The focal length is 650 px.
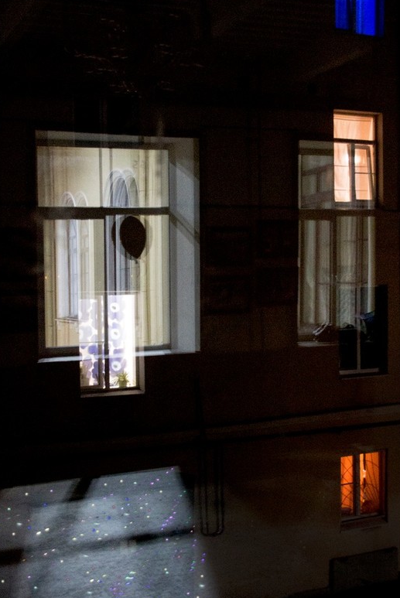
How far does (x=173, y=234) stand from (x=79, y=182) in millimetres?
738

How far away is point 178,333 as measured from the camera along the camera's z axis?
181 inches

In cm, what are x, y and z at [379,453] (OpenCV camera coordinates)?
(150, 130, 548)

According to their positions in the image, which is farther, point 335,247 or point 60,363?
point 335,247

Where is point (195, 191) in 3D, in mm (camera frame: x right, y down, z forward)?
(-33, -765, 4650)

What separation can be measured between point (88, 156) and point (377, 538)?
3.79 meters

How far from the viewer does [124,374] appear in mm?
4508

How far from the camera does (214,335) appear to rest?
473 centimetres

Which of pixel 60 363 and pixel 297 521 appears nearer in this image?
pixel 60 363

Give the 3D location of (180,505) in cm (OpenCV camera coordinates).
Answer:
(-14, 144, 455)

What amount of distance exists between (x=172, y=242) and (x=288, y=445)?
180 cm

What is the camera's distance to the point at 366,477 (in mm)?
5449

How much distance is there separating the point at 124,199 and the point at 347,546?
324 cm

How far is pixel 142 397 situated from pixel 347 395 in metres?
1.78

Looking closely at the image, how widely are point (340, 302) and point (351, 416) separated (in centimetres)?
93

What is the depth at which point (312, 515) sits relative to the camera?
5.09 m

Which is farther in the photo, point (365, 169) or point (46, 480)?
point (365, 169)

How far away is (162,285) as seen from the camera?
179 inches

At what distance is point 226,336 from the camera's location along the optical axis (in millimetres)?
4766

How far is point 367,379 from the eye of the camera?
5.39 meters

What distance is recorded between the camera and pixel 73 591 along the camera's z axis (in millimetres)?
4196
